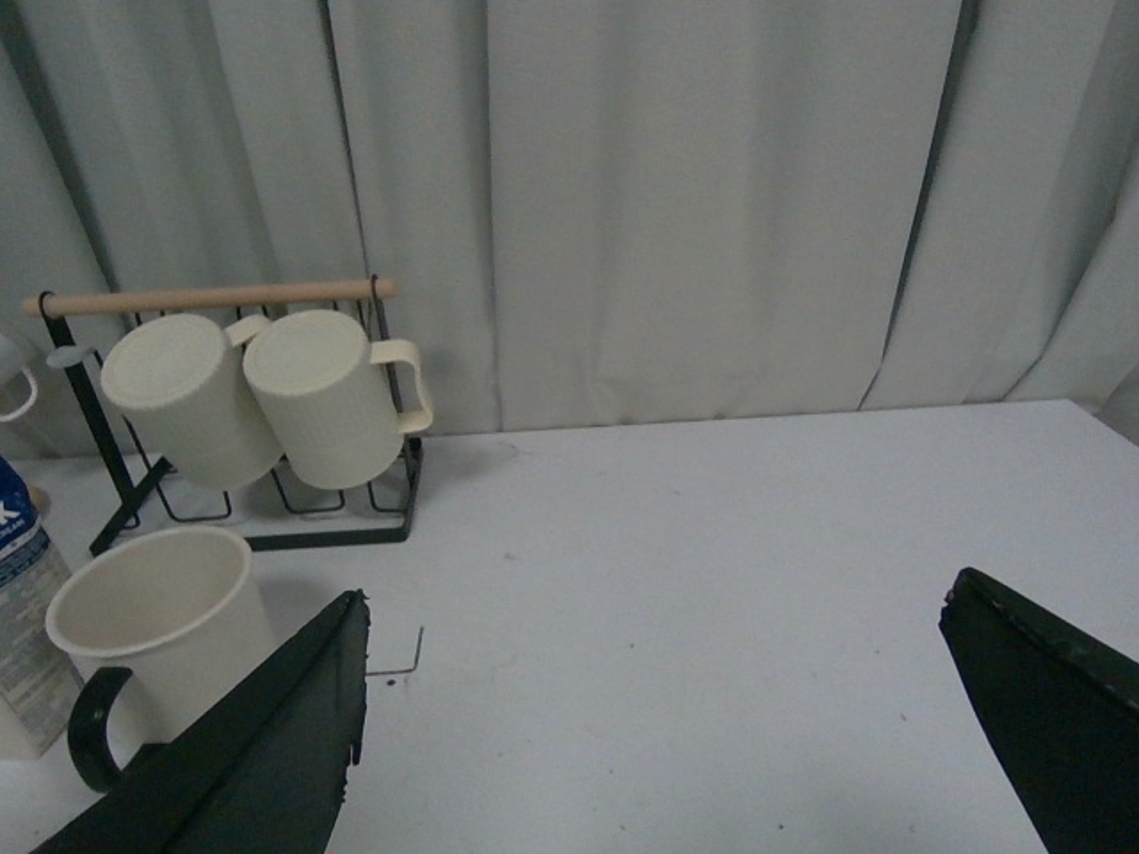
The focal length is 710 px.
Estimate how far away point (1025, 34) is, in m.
0.468
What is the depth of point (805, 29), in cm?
46.8
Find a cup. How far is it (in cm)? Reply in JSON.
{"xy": [317, 381], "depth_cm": 41.9}
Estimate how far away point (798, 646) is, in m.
0.429
